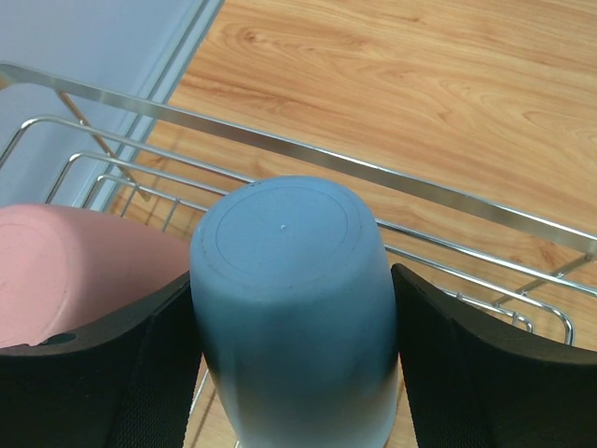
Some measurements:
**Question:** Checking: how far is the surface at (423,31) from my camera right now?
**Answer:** ~28.1 centimetres

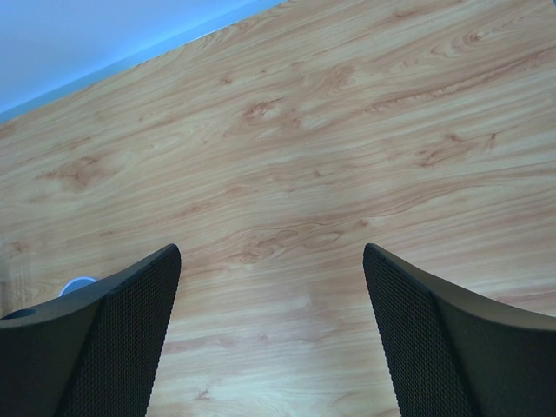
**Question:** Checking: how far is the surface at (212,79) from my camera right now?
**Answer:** ~49.1 centimetres

